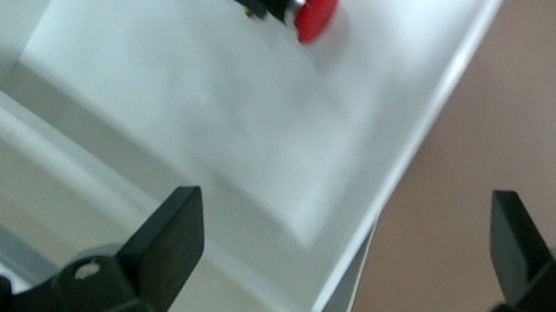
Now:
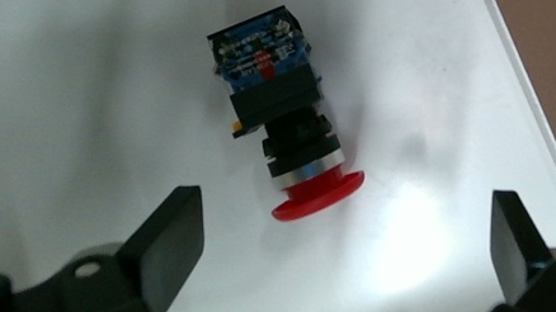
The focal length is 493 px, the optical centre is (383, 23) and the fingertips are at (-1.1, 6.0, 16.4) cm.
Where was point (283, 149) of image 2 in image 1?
[276, 2]
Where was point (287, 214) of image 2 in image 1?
[307, 38]
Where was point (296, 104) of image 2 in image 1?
out of view
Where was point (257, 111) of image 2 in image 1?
out of view
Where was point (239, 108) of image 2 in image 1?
out of view
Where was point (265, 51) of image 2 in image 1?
out of view
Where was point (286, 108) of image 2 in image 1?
out of view
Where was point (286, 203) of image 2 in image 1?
[300, 33]
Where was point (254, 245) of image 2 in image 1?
[314, 75]
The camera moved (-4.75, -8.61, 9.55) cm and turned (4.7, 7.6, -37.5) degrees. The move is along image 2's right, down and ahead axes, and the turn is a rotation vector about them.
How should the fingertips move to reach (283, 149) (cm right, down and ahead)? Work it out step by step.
Match in image 1: (276, 2)
Lens distortion: small
Without the rotation = (276, 2) rotated by (-4.7, -7.6, 37.5) degrees = (234, -44)
Shift in y = -44 - 149 = -193 px
Pixels from centre = -44 - 23 = -67 px
Depth = (focal length * move down - pixels from centre * move ahead) / shift = (493 * (-8.61) - (-67) * 9.55) / (-193) = (-4244.73 - (-639.85)) / (-193) = -3604.88 / (-193) = 18.7 cm
Right of the camera = (x - centre x) * depth / focal length = (283 - 383) * 18.7 / 493 = -3.8 cm
Down from the camera = (y - centre y) * depth / focal length = (149 - 23) * 18.7 / 493 = 4.8 cm
Offset = (right, down, depth) - fingertips = (-3.8, 4.8, 18.7) - (-1.1, 6.0, 16.4) = (-2.7, -1.2, 2.3) cm
Between the fingers? no
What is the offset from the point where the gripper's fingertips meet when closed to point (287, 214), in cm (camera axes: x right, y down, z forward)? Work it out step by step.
Match in image 1: (307, 38)
Lens distortion: small
Without the rotation = (307, 38) rotated by (-4.7, -7.6, 37.5) degrees = (237, 5)
Shift in y = 5 - 214 = -209 px
Pixels from centre = 5 - 23 = -18 px
Depth = (focal length * move down - pixels from centre * move ahead) / shift = (493 * (-8.61) - (-18) * 9.55) / (-209) = (-4244.73 - (-171.9)) / (-209) = -4072.83 / (-209) = 19.5 cm
Right of the camera = (x - centre x) * depth / focal length = (287 - 383) * 19.5 / 493 = -3.8 cm
Down from the camera = (y - centre y) * depth / focal length = (214 - 23) * 19.5 / 493 = 7.6 cm
Offset = (right, down, depth) - fingertips = (-3.8, 7.6, 19.5) - (-1.1, 6.0, 16.4) = (-2.7, 1.6, 3.1) cm
Between the fingers? no
